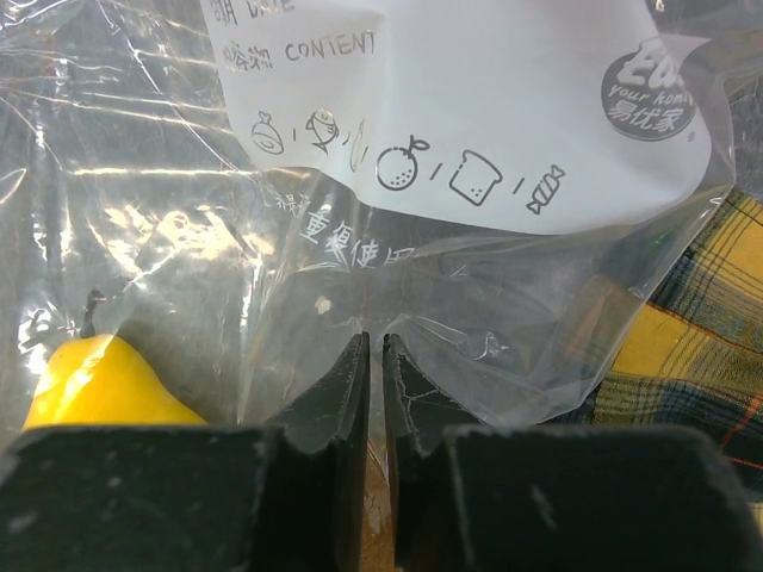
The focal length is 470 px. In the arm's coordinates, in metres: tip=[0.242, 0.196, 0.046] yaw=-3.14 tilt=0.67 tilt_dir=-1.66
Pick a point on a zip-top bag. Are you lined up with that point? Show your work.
Zip-top bag: at (477, 97)
Going straight down, the gripper lands at: (368, 308)
Offset right in the image ≈ 0.017 m
Offset up in the image ≈ 0.065 m
Image right, in the arm's axes = (cos(yaw), sin(yaw)) = (cos(-3.14), sin(-3.14)) = (-1.000, -0.002)
Image up, in the arm's axes = (-sin(yaw), cos(yaw)) = (0.002, -1.000)
Move = offset right · image right + offset up · image up = 0.017 · (-1.000, -0.002) + 0.065 · (0.002, -1.000) = (-0.017, -0.065) m
Goal = tip + move = (0.242, 0.196) + (-0.017, -0.065) = (0.225, 0.131) m
Length of the move = √((-0.017)² + (-0.065)²) = 0.067 m
Lined up (within 0.02 m)? 0.067 ≥ 0.02, so no
